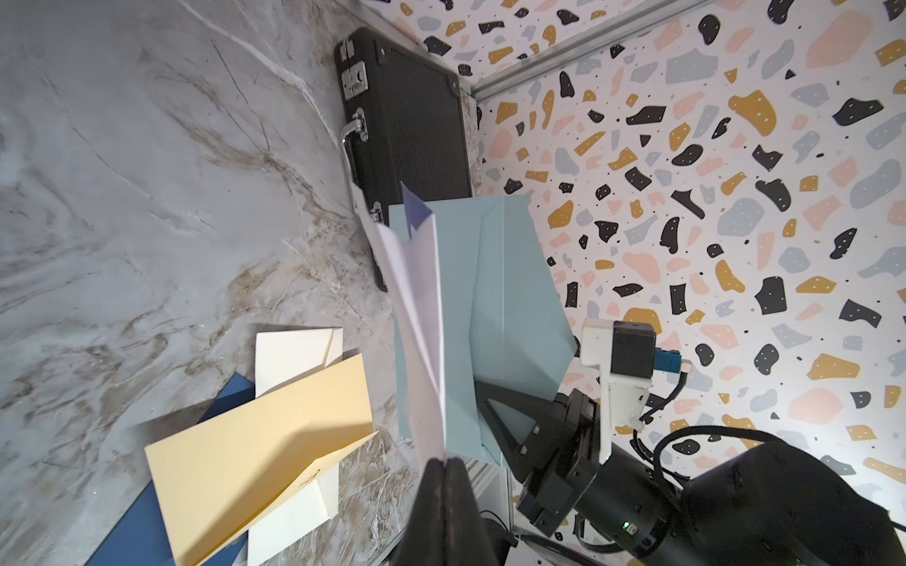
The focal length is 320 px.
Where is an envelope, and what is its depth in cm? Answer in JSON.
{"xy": [234, 466], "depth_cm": 29.5}
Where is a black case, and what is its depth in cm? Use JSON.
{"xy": [394, 87], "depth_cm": 39.1}
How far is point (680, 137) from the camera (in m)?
0.54
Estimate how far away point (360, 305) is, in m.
0.43
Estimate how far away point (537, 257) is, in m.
0.25
